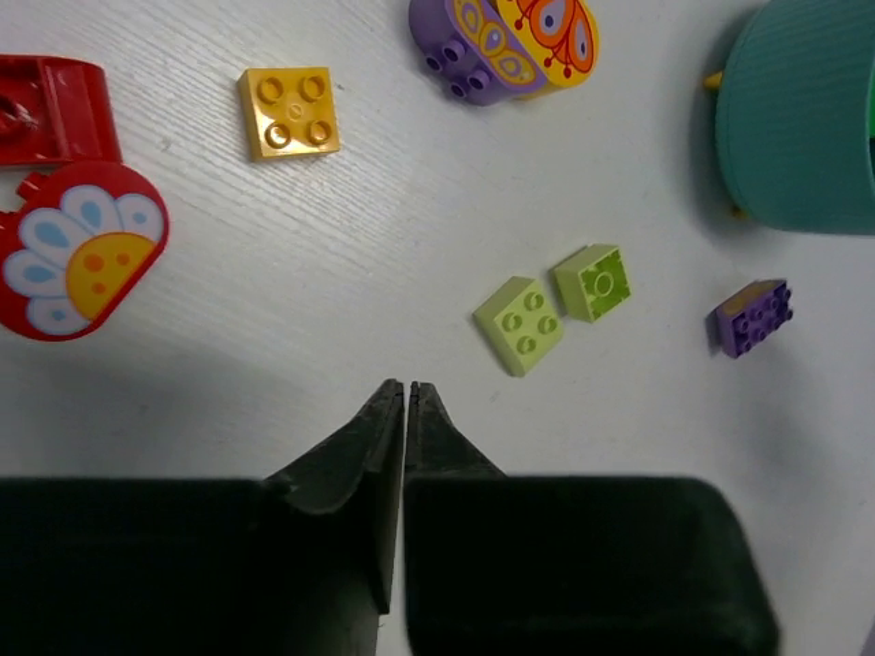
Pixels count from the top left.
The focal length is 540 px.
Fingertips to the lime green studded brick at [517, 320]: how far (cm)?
13.2 centimetres
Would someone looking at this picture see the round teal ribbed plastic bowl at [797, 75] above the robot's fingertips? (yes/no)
Yes
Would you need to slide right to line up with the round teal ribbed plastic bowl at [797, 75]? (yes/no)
Yes
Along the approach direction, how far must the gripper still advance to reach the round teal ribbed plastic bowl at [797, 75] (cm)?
18.8 centimetres
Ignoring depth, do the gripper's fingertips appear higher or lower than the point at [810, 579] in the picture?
Higher
